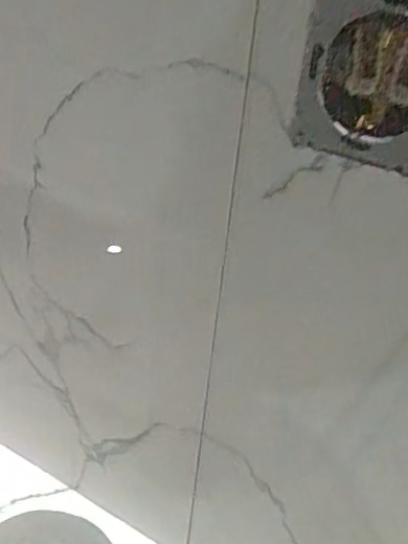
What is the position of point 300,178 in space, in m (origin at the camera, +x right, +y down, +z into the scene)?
(0.050, -0.046, 0.321)

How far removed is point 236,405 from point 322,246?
0.477 ft

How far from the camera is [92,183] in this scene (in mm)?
426

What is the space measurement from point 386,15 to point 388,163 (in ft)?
0.199

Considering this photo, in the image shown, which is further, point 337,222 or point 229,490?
point 229,490

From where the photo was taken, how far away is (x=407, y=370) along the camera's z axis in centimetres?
33.8

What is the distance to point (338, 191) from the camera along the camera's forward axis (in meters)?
0.315

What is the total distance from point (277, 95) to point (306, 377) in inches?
6.72

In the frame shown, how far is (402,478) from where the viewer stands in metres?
0.644

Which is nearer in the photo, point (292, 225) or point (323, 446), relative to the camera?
point (292, 225)

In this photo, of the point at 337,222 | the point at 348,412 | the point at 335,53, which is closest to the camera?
the point at 335,53

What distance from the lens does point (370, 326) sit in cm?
34.0

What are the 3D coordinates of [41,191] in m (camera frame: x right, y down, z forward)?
(-0.120, -0.057, 0.439)

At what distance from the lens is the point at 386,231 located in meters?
0.312

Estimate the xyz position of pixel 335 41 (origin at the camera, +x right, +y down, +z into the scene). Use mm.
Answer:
(57, -99, 284)

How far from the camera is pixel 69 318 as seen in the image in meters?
0.489

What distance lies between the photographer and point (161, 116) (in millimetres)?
369

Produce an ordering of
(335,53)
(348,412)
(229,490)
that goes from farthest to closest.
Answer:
(229,490), (348,412), (335,53)

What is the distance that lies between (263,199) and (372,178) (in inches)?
2.45

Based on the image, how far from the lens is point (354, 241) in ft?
1.065

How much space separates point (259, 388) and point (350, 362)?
0.074 m

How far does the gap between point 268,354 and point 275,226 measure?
0.091m

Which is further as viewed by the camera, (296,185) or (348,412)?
(348,412)
